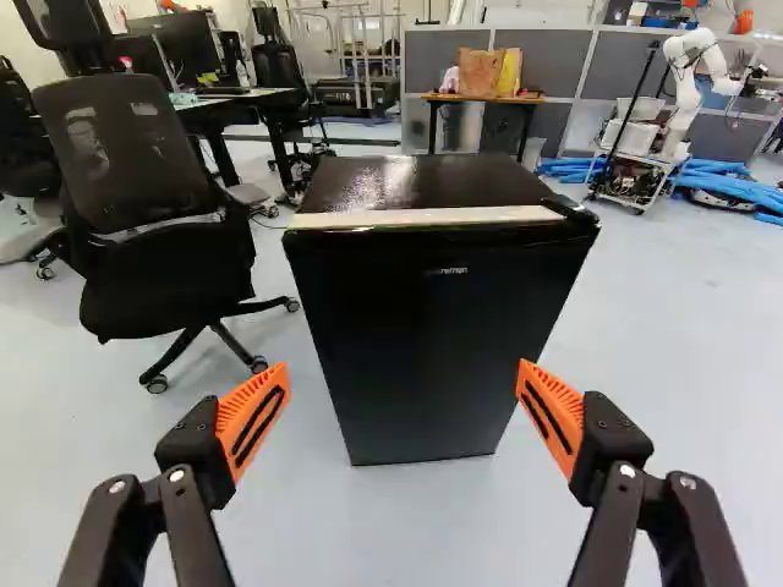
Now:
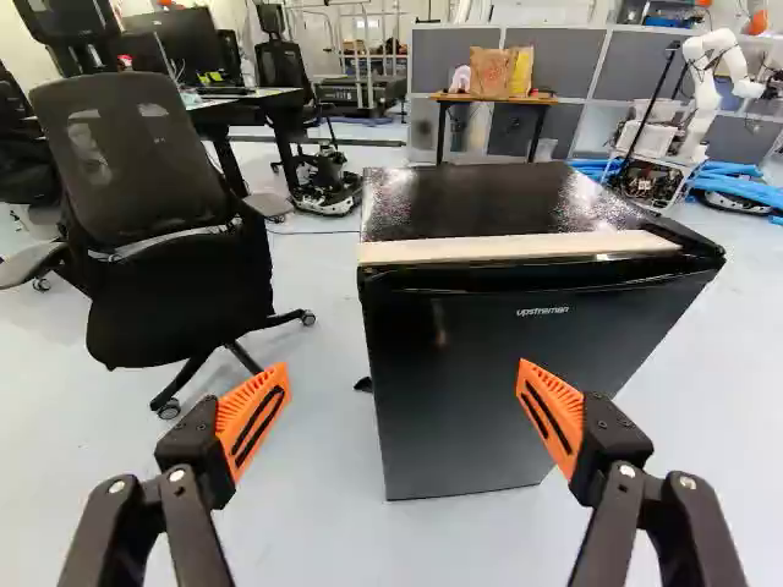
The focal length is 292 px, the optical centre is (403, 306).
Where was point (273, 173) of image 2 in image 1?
[270, 170]
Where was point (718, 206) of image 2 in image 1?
[703, 203]
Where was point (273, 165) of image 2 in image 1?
[270, 163]
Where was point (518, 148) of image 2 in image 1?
[507, 147]
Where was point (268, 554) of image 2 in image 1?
[241, 511]
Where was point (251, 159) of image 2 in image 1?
[252, 158]
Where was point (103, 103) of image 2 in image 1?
[98, 101]
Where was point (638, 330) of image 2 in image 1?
[541, 295]
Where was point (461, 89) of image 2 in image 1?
[452, 89]
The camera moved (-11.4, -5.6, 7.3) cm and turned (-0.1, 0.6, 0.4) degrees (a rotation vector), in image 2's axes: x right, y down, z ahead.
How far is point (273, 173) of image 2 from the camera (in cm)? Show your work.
Same point in image 1: (270, 170)
Lens distortion: small
With the camera's turn undone = (270, 170) rotated by (0.1, -0.6, -0.4) degrees = (265, 170)
Disparity in x = 265 − 273 = -8 px, too small to triangulate
Estimated depth ≈ 305.3 cm
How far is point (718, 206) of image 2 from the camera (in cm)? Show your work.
Same point in image 1: (703, 203)
Lens distortion: too large to triangulate
Estimated depth ≈ 239.2 cm
